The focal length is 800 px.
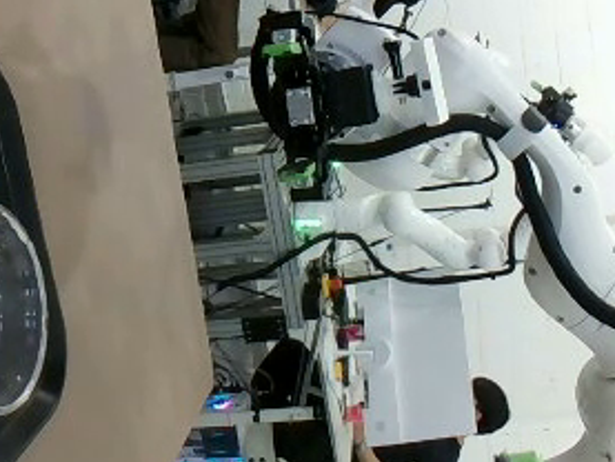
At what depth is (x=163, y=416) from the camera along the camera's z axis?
83.6cm

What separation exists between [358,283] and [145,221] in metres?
2.163

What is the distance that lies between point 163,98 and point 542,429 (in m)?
3.829

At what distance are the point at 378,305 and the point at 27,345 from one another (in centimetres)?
250.8

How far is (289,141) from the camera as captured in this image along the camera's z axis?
2.111 ft

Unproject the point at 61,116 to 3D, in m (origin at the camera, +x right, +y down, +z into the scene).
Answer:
(-0.207, -0.099, 0.651)

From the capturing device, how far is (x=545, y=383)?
4.186 metres

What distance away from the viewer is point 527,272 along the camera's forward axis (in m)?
0.828

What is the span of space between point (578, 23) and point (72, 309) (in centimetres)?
381.2

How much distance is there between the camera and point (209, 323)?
2707mm

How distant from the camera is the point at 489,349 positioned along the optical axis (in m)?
4.190

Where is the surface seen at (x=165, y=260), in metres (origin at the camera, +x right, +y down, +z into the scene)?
(-0.160, 0.033, 0.891)

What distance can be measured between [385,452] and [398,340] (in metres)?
0.541

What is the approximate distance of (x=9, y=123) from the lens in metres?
0.534

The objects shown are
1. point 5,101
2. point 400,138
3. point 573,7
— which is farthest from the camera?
point 573,7

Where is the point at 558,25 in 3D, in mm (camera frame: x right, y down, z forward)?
(1300, -1073, 3934)

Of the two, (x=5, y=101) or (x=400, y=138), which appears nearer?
(x=5, y=101)

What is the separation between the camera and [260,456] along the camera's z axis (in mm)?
3024

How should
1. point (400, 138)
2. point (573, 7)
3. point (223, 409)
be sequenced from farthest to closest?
point (573, 7) → point (223, 409) → point (400, 138)

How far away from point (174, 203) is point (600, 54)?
139.45 inches

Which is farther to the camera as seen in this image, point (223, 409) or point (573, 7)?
point (573, 7)

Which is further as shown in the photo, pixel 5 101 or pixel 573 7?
pixel 573 7

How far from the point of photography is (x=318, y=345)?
2.721 m
